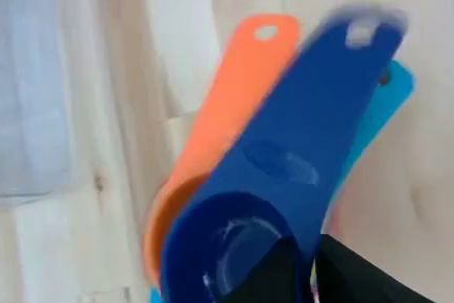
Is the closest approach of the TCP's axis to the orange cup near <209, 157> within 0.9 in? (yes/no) no
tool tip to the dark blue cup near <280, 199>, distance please 0.8 in
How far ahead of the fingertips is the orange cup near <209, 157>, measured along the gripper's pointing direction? 1.4 in
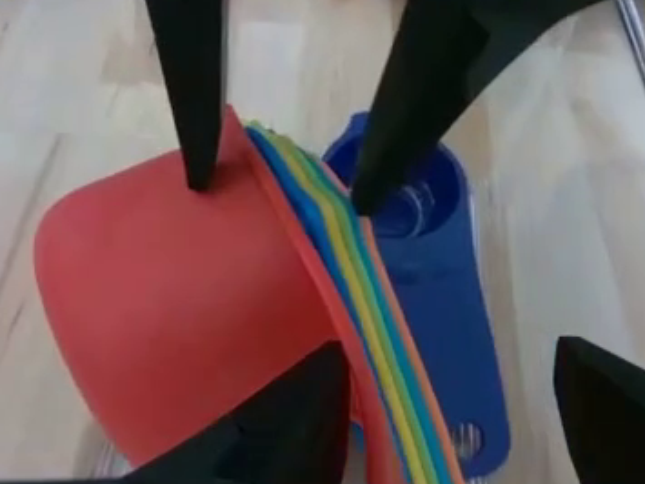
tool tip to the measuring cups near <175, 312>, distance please 2.2 in
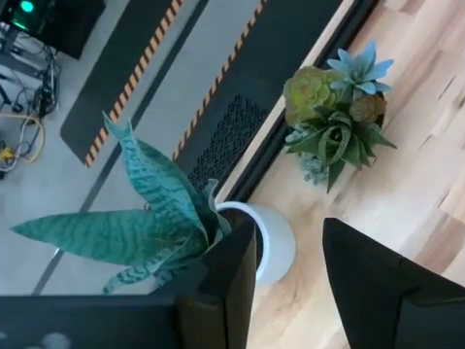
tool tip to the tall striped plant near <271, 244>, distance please 8.7 in
